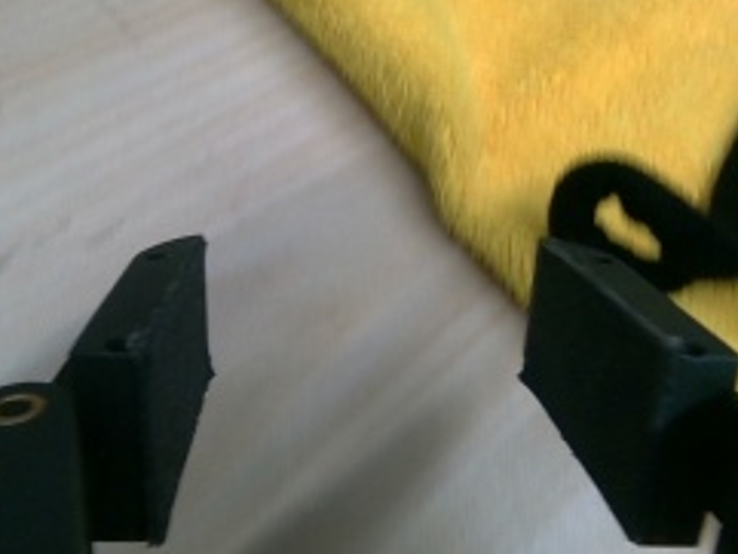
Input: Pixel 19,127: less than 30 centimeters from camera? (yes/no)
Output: Yes
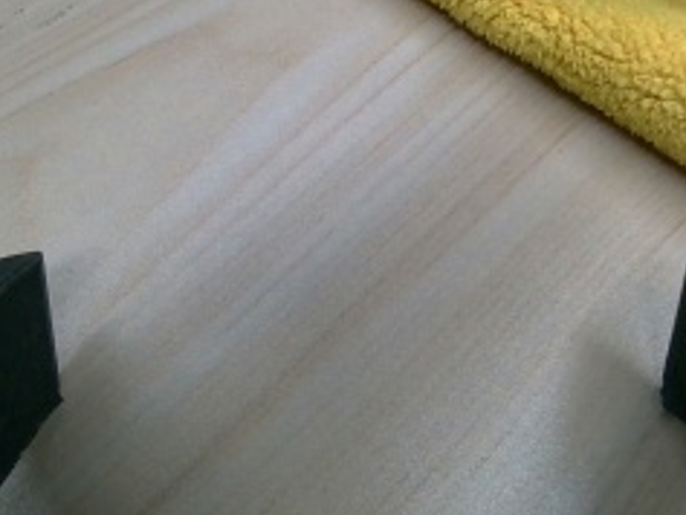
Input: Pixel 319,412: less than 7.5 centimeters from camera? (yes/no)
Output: No
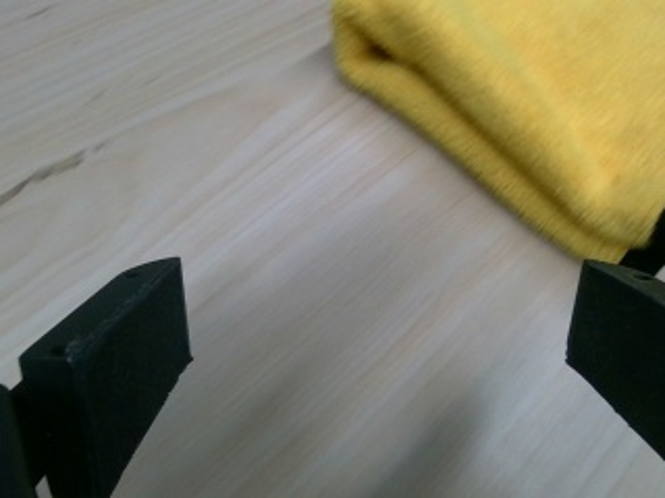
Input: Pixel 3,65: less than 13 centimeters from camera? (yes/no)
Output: No
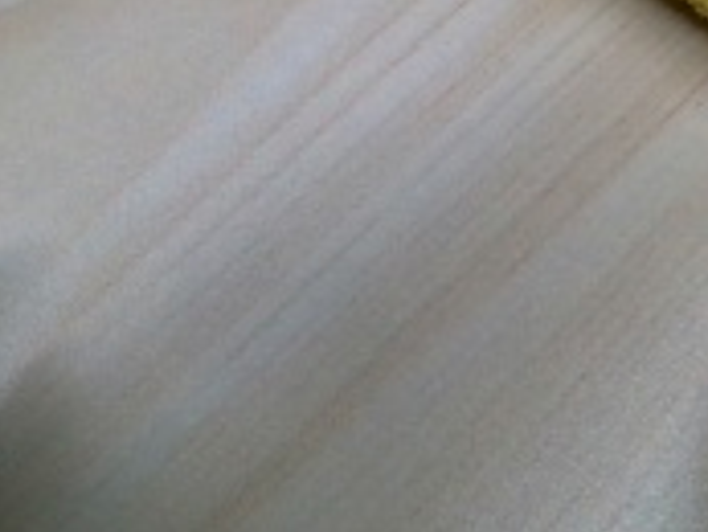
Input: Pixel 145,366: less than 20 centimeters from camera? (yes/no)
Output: Yes
